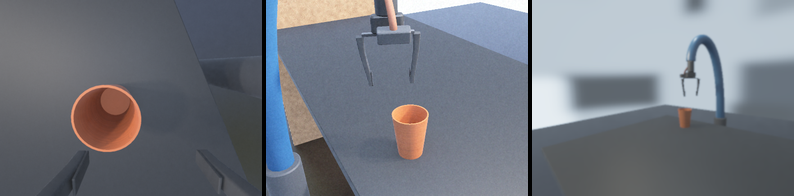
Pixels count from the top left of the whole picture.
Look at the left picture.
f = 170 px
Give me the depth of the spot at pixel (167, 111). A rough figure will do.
32 cm.
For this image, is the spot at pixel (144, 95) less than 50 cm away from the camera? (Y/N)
Y.
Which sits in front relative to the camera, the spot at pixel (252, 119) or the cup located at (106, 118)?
The cup located at (106, 118).
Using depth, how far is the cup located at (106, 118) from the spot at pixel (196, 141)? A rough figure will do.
18 cm.
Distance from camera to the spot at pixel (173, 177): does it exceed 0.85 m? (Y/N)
N.
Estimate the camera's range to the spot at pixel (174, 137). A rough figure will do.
33 cm.
